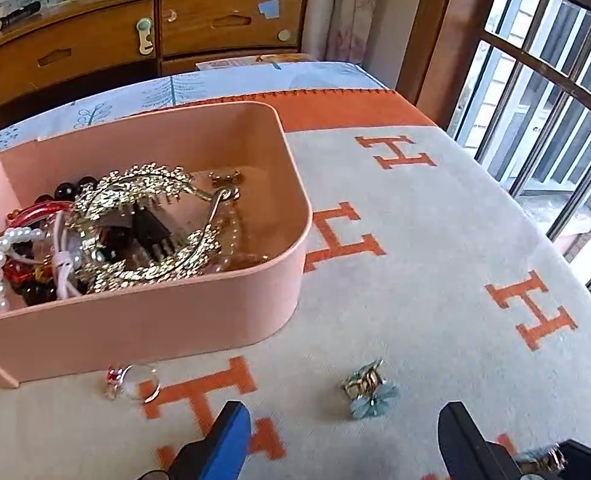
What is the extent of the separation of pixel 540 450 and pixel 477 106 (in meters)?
0.82

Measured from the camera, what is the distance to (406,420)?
125mm

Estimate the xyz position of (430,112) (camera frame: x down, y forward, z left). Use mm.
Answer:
(-291, 744, -282)

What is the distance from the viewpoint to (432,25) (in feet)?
1.99

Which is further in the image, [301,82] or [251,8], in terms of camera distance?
[251,8]

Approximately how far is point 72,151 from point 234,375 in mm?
164

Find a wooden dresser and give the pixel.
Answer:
[102, 53]

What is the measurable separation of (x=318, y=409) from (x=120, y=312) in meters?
0.08

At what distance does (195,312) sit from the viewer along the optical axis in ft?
0.40

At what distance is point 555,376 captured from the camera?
0.14 meters

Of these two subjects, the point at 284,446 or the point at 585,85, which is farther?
the point at 585,85

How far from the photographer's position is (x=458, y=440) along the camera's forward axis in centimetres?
8.5

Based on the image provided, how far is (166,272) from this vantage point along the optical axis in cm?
13.2

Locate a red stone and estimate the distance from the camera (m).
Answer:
[132,380], 0.131 m

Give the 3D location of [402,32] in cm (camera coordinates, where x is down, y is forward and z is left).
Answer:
(-46.6, 69.5, -21.0)

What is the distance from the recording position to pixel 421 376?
139 millimetres

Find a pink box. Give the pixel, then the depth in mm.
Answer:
(150, 323), 119 mm

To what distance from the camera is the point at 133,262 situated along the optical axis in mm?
134

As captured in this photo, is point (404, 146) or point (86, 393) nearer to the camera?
point (86, 393)

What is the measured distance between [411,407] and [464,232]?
0.12 meters
